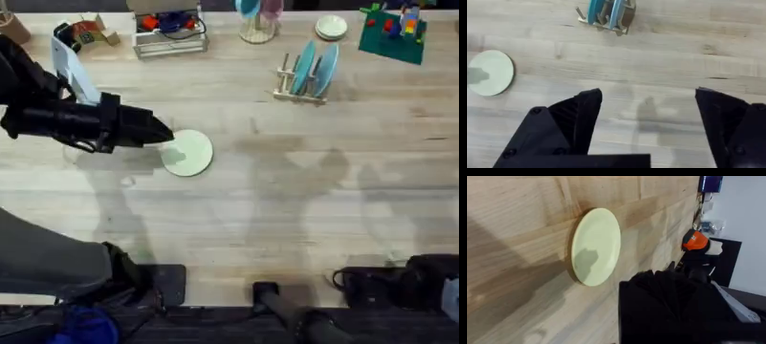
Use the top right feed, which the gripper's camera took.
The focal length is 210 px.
**Question:** For my lab report, what is the width of the cream plate seen at (489, 73) in mm? A rough figure will do.
**Answer:** My estimate is 119 mm.

**Question:** what is distance of the cream plate seen at (489, 73) to the camera
Use mm. A rough figure will do.
**Answer:** Close to 520 mm.

